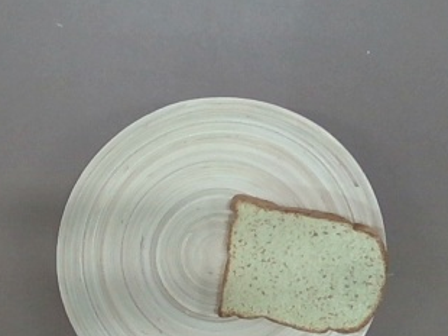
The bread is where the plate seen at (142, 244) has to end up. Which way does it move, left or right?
Right.

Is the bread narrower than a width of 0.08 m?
No.

